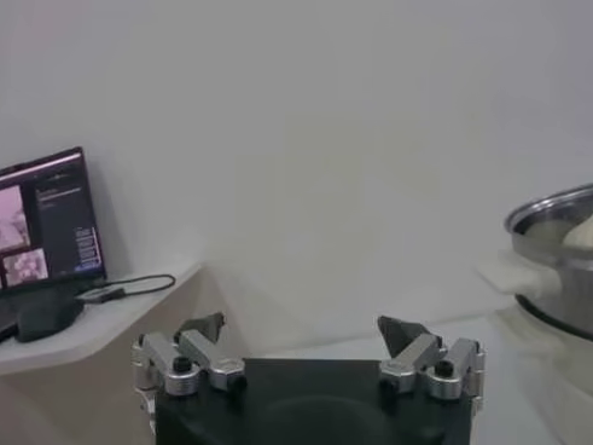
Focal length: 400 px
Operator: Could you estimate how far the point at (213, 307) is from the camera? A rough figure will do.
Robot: 76 centimeters
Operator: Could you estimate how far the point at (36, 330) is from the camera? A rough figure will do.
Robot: 48 centimeters
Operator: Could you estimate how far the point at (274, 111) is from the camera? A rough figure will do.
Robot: 70 centimeters
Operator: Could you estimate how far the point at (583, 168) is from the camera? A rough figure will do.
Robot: 63 centimeters
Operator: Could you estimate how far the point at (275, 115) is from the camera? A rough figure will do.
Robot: 70 centimeters
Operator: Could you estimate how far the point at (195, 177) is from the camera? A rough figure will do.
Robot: 74 centimeters
